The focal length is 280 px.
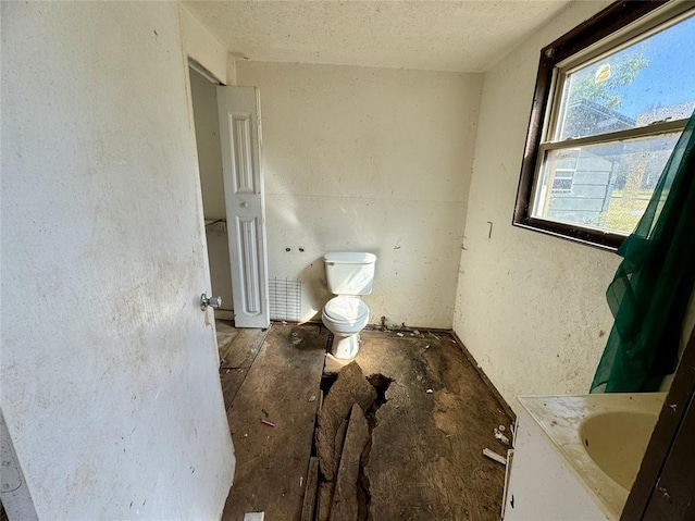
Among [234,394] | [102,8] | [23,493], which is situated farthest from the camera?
[234,394]

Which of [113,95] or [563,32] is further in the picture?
[563,32]

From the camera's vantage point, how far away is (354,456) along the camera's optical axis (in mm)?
1440

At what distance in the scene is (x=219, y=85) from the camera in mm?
2007

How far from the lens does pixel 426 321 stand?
8.61 feet

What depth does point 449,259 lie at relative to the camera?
97.8 inches

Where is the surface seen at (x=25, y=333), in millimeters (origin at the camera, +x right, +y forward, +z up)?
(-454, 401, -103)

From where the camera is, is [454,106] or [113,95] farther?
[454,106]

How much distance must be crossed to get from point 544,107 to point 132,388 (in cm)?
210

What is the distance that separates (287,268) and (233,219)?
61cm

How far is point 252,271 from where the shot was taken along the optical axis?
237cm

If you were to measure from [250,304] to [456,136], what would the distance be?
2190 millimetres

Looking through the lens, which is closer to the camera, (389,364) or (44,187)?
(44,187)

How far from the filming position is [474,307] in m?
2.20

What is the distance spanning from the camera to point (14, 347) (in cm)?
39

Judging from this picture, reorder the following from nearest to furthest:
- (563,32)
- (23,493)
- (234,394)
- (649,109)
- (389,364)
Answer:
(23,493) → (649,109) → (563,32) → (234,394) → (389,364)

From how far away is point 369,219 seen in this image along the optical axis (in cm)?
240

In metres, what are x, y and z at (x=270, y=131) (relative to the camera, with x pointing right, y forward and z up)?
(-0.61, 2.24, 1.02)

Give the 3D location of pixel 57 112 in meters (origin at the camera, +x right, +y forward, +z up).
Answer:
(-0.47, 0.46, 0.24)

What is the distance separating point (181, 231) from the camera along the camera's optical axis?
900mm

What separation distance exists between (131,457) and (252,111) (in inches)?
82.4

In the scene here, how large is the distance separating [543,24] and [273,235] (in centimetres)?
218

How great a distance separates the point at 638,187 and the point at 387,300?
1.80 meters
